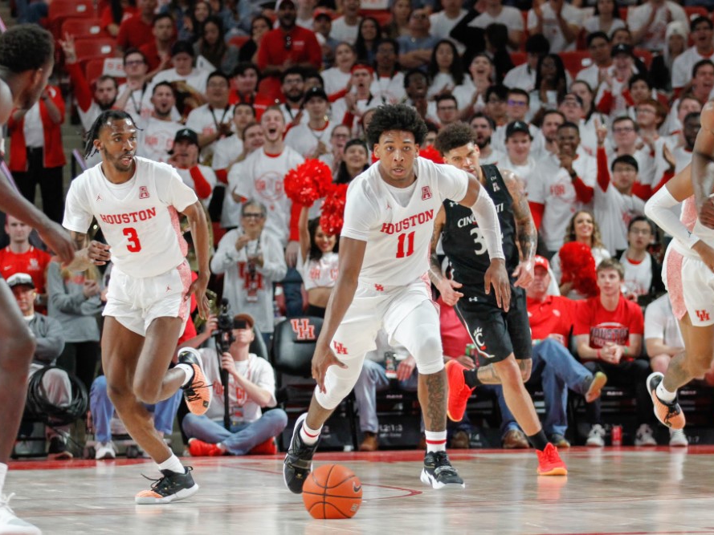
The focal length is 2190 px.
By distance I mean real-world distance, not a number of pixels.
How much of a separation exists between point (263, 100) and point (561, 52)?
535 centimetres

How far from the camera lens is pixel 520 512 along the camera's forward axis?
37.2 feet

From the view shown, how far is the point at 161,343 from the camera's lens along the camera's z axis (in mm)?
13122

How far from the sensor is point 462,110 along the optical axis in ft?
90.1

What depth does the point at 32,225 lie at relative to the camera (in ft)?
28.8

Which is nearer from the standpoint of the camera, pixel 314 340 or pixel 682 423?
pixel 682 423

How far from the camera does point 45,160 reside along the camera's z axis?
25.1m

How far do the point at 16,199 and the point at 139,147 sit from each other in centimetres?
1628

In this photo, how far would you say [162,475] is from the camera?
1355cm

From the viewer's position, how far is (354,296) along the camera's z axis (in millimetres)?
13102

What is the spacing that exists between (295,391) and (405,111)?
915cm

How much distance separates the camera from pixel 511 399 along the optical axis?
15.3 m

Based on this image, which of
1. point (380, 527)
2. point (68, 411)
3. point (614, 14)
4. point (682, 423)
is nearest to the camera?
point (380, 527)

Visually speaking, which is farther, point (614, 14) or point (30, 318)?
point (614, 14)

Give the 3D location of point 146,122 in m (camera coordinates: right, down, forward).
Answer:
(-2.47, -1.70, 25.73)

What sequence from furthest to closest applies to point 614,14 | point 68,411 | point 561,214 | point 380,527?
1. point 614,14
2. point 561,214
3. point 68,411
4. point 380,527

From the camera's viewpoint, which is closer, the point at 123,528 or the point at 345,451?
the point at 123,528

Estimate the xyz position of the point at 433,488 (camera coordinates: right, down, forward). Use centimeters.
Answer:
(48, 139, 1375)

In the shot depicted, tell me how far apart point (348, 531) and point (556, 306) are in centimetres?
1179

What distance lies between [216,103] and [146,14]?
3.67 metres

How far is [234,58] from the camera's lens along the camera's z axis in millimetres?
29808

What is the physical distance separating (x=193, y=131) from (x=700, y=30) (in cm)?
826

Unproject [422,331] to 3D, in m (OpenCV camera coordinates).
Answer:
(0.40, 0.39, 13.17)
